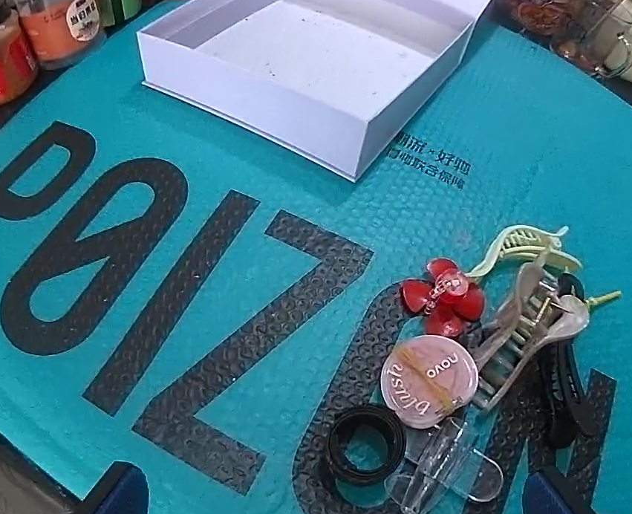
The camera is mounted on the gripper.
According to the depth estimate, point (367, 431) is 0.238 m from the camera.
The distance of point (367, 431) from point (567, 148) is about 0.328 m.
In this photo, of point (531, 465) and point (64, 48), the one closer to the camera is point (531, 465).
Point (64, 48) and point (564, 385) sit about 0.523 m from each other.
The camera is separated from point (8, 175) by 0.318 m.
